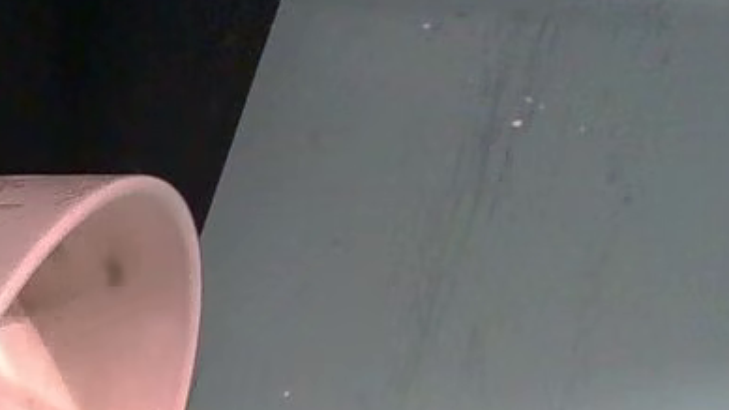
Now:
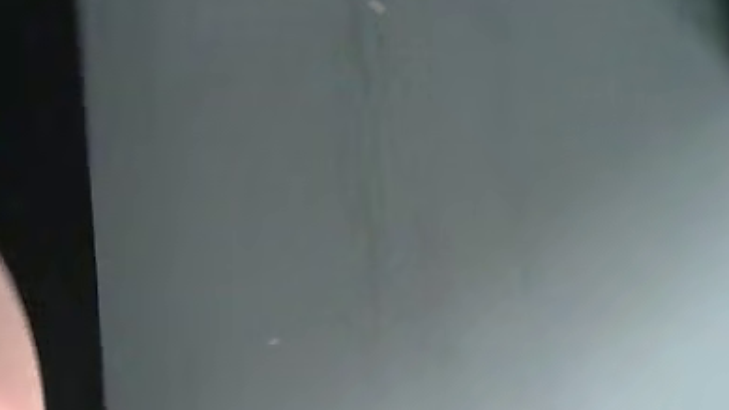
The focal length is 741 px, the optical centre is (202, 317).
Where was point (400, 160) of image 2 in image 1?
[479, 277]
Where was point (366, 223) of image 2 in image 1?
[422, 322]
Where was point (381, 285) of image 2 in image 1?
[412, 385]
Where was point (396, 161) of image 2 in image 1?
[475, 277]
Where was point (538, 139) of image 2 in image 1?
[615, 315]
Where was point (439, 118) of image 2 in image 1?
[532, 255]
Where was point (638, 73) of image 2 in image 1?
out of view
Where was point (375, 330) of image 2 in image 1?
out of view
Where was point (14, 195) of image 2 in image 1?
hidden
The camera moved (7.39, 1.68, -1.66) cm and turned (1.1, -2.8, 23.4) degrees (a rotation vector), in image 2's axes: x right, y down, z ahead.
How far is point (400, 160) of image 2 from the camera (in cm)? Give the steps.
Match in image 1: (479, 277)
Lens distortion: small
Corrected for the turn = (479, 277) rotated by (-1.1, 2.8, -23.4) degrees = (483, 174)
Disparity in x = 483 - 400 = 83 px
Pixels from centre = 483 - 202 = 281 px
Depth = (focal length * move right - pixels from centre * move ahead) / disparity = (741 * 7.39 - 281 * (-1.66)) / 83 = (5475.99 - (-466.46)) / 83 = 5942.45 / 83 = 71.6 cm
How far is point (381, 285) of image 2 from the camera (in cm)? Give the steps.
Match in image 1: (412, 385)
Lens distortion: small
Corrected for the turn = (412, 385) rotated by (-1.1, 2.8, -23.4) degrees = (464, 302)
Disparity in x = 464 - 381 = 83 px
Pixels from centre = 464 - 202 = 262 px
Depth = (focal length * move right - pixels from centre * move ahead) / disparity = (741 * 7.39 - 262 * (-1.66)) / 83 = (5475.99 - (-434.92)) / 83 = 5910.91 / 83 = 71.2 cm
